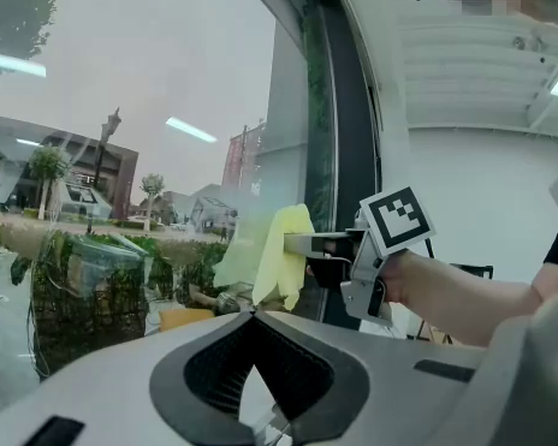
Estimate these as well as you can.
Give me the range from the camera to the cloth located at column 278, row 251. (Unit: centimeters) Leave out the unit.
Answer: 25.5
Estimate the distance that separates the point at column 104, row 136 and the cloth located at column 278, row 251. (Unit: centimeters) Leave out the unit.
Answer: 36.7
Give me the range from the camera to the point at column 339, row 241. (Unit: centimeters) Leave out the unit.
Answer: 22.3
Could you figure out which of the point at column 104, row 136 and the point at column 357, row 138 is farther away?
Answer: point at column 357, row 138
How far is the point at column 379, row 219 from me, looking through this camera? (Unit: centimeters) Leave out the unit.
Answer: 19.2
